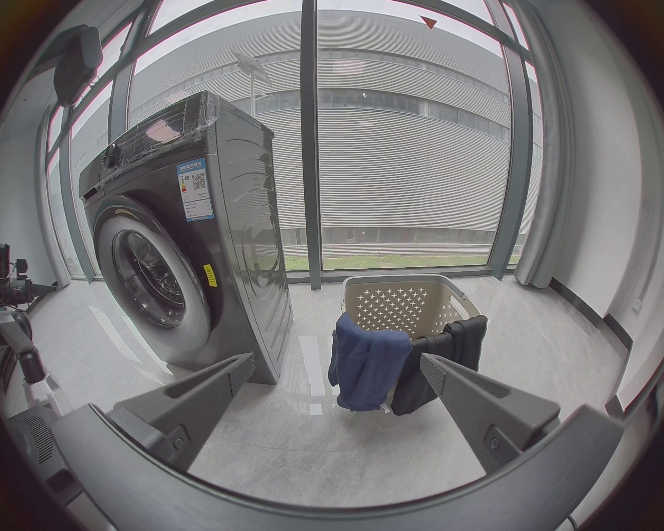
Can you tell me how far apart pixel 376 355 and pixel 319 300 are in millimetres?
706

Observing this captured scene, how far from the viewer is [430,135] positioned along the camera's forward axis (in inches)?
33.46

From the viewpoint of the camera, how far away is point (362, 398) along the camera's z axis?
376 millimetres

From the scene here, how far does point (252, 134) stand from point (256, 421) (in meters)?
0.852

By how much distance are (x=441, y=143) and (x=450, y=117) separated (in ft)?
0.630

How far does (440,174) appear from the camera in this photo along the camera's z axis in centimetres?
96.2

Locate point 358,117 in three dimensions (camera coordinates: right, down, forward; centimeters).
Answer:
(14.1, -81.3, 81.3)

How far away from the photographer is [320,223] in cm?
109.6

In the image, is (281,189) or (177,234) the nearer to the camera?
(177,234)

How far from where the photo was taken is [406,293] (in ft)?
1.974

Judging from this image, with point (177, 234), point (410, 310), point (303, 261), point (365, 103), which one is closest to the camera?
point (177, 234)

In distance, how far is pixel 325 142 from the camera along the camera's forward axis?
880 millimetres

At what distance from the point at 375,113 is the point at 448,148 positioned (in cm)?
50.7

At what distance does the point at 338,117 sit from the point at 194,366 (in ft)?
4.452

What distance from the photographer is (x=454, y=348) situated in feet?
1.180

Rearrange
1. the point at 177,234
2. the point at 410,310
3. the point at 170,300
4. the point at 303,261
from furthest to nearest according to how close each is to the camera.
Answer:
the point at 303,261 → the point at 410,310 → the point at 170,300 → the point at 177,234

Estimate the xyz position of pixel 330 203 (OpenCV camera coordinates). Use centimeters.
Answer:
(-1.3, -36.6, 104.4)

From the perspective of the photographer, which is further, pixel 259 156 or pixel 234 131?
pixel 259 156

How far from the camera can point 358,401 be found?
0.380 metres

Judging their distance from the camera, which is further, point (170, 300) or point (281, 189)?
point (281, 189)

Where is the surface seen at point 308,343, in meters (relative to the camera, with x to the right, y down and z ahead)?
(-0.104, 0.344, 0.753)

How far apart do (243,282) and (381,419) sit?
58.0 centimetres

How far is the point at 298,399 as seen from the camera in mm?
524
